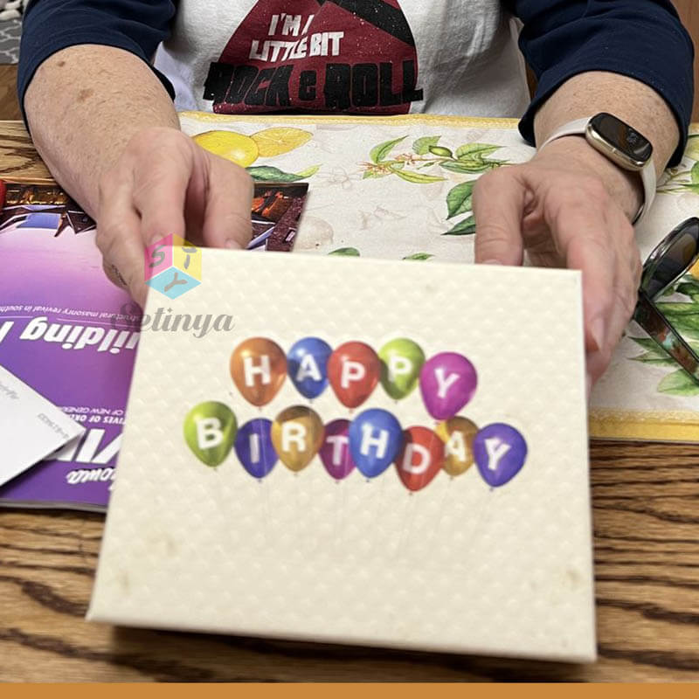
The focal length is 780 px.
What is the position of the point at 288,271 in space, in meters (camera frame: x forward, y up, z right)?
(0.42, 0.04, -0.03)

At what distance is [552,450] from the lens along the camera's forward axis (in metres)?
0.39

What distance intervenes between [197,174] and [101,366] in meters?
0.15

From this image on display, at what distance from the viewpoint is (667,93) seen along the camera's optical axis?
71 centimetres

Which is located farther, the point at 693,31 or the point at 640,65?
the point at 693,31

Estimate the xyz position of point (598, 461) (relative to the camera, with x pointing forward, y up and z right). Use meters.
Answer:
(0.50, -0.07, 0.16)

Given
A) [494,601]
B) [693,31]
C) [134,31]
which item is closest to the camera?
[494,601]

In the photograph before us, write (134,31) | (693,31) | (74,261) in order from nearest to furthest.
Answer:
1. (74,261)
2. (134,31)
3. (693,31)

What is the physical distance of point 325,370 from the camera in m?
0.41

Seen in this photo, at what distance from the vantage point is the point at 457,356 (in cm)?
41

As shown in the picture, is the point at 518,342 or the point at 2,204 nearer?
the point at 518,342

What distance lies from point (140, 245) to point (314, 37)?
48 centimetres

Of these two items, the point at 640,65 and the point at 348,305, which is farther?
the point at 640,65

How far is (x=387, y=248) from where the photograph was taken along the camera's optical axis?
65 cm

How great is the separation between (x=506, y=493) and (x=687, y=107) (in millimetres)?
514

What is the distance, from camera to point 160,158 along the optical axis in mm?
522

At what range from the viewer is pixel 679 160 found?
29.4 inches

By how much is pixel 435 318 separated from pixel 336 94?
53 cm

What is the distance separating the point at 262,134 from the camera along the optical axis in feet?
2.59

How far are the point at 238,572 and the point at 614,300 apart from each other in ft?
0.93

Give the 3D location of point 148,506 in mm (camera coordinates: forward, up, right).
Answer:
(383, -77, -99)

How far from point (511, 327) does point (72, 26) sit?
1.90ft

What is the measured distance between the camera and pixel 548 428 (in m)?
0.39
